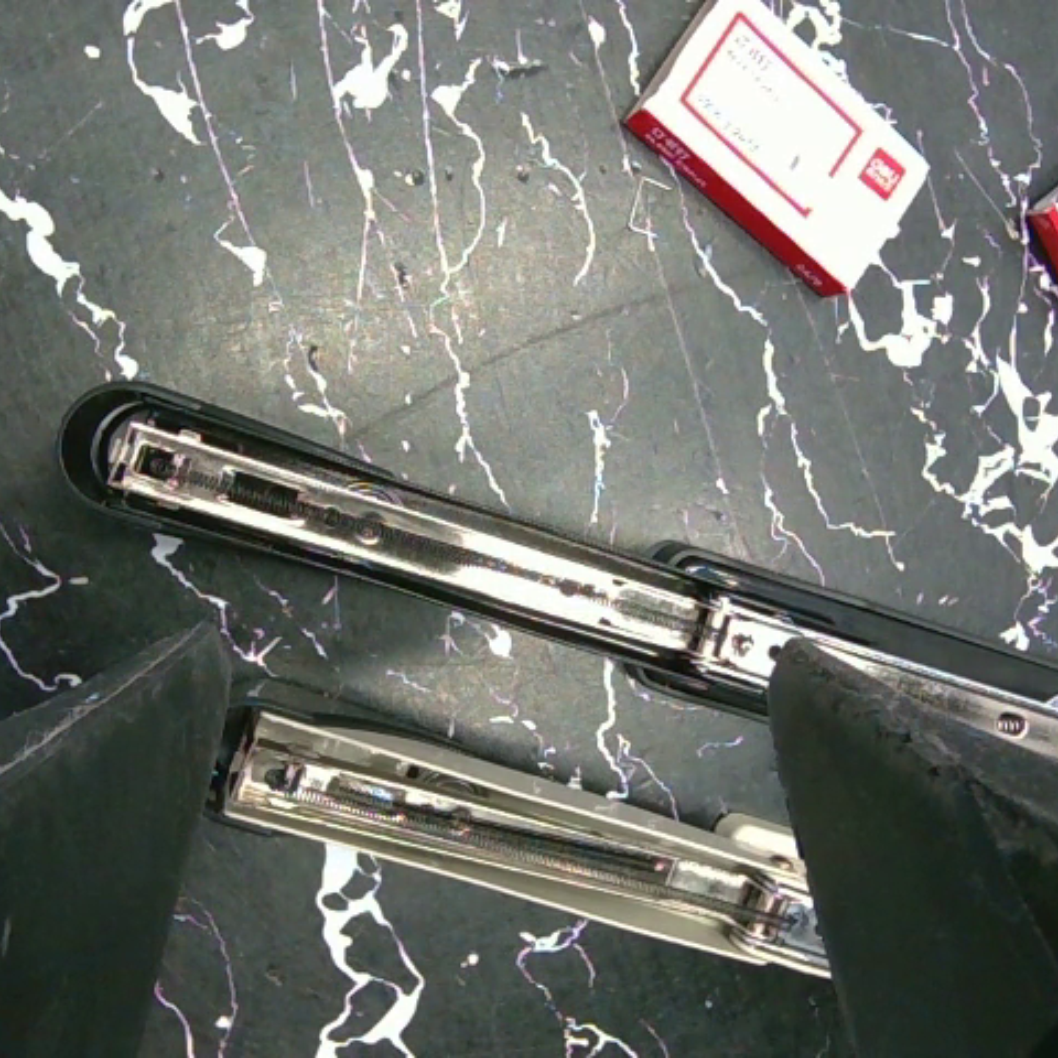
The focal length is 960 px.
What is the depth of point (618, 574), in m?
0.213
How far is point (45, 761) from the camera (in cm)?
9.3
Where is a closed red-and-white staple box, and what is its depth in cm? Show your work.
Position in the image: (779, 144)
Opposite edges: (723, 211), (838, 77)
Size in the image = sqrt((838 - 723)**2 + (211 - 77)**2) = 177 px
Real size ~ 4.1 cm
Depth = focal length * real size / size in the image = 960 * 4.1 / 177 = 22.2 cm
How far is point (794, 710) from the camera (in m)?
0.135
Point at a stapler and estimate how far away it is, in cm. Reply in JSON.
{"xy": [470, 552], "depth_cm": 20.2}
